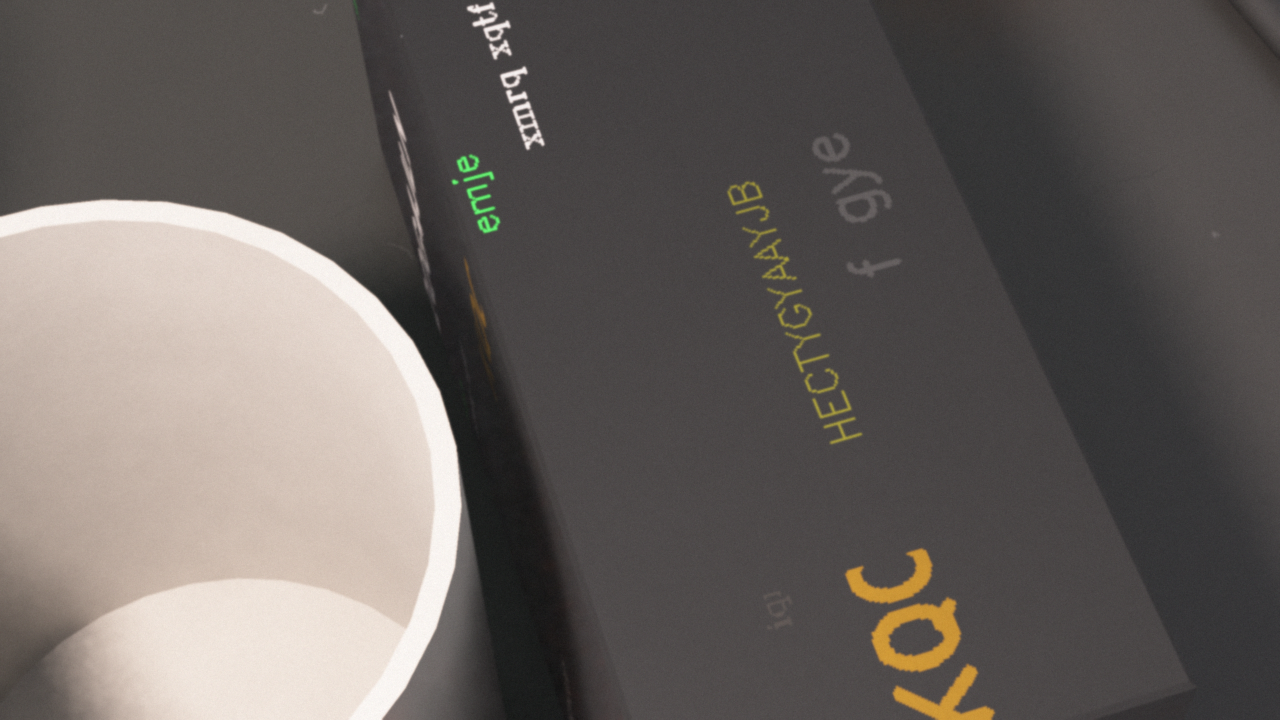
**Question:** Camera-to-point 259,558 range in cm? Answer in a sentence.
**Answer:** I'd say 38.6cm.

**Question:** Camera-to-point 500,138 range in cm? Answer in a sentence.
**Answer:** I'd say 32.4cm.

**Question:** Camera-to-point 557,200 range in cm? Answer in a sentence.
**Answer:** I'd say 31.8cm.

**Question:** Camera-to-point 89,228 range in cm? Answer in a sentence.
**Answer:** I'd say 30.7cm.

**Question:** Camera-to-point 288,526 range in cm? Answer in a sentence.
**Answer:** I'd say 37.4cm.

**Question:** Camera-to-point 958,650 range in cm? Answer in a sentence.
**Answer:** I'd say 28.4cm.

**Question:** What's the range from the camera to point 395,605 in cm? Answer in a sentence.
**Answer:** That's 38.1cm.

**Question:** Point 958,650 from point 395,605, distance in cm? Tell me briefly.
**Answer:** Best guess: 12.4cm.

